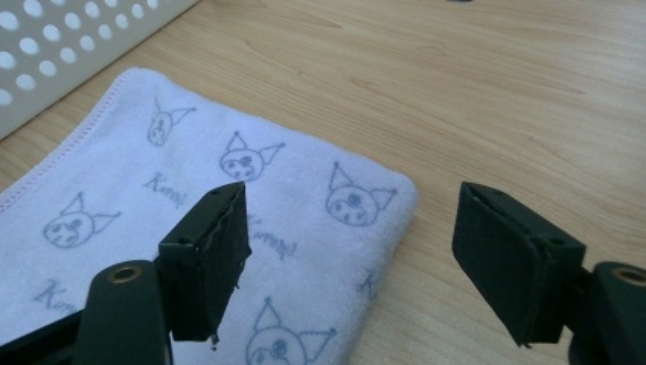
Determine whether point 599,225 is positioned farther from the camera than point 47,301.
A: Yes
B: No
A: Yes

Is the camera closer to point 515,131 than to point 316,177?
A: No
B: Yes
A: No

please estimate depth for point 174,155
A: 0.234 metres
B: 0.099 metres
C: 0.152 metres
D: 0.361 metres
C: 0.152 metres

Work out which of point 323,307 and point 575,307 is closer to the camera.
A: point 323,307
B: point 575,307
B: point 575,307

Please determine how far apart point 323,307 and point 47,301 are.
A: 0.026 metres
B: 0.104 metres
C: 0.052 metres
B: 0.104 metres

